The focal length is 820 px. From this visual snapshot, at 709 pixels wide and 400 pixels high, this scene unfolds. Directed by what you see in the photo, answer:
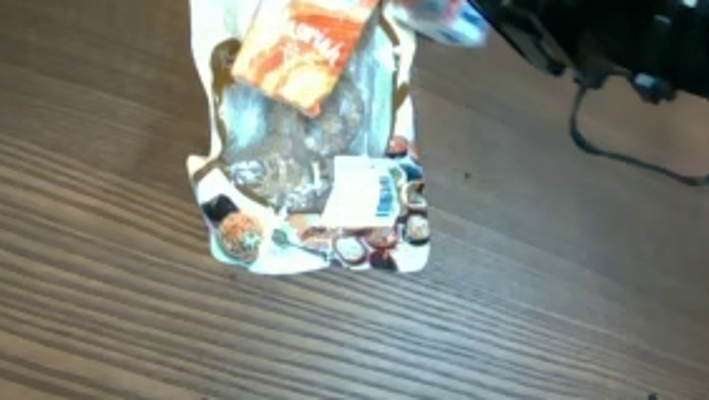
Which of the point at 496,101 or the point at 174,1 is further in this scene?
the point at 496,101

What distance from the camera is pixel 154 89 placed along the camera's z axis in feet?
1.372

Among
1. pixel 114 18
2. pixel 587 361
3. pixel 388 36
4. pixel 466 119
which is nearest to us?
pixel 114 18

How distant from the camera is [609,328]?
0.591 metres

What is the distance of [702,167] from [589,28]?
30.2 cm

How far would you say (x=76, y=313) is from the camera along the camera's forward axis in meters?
0.404

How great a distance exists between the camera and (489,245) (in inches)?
21.09

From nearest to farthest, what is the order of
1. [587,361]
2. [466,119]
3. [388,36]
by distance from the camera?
[388,36] < [466,119] < [587,361]

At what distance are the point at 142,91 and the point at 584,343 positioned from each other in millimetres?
340

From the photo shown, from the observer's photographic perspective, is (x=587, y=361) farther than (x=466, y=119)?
Yes

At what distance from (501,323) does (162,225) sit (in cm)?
23.3

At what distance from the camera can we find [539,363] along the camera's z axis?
561 mm

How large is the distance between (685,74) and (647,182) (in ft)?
0.870

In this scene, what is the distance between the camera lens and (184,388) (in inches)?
17.18

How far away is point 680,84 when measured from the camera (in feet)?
1.160

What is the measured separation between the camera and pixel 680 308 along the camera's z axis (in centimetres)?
62.3

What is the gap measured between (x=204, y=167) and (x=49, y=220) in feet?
0.280

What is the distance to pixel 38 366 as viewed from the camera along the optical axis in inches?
15.55

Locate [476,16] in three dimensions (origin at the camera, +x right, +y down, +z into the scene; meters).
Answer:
(0.066, -0.103, 0.475)

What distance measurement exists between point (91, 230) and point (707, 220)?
440 millimetres

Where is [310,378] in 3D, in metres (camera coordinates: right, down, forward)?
(-0.027, 0.102, 0.476)

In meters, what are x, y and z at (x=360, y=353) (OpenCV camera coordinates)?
(0.001, 0.089, 0.492)

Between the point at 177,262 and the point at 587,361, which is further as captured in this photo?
the point at 587,361
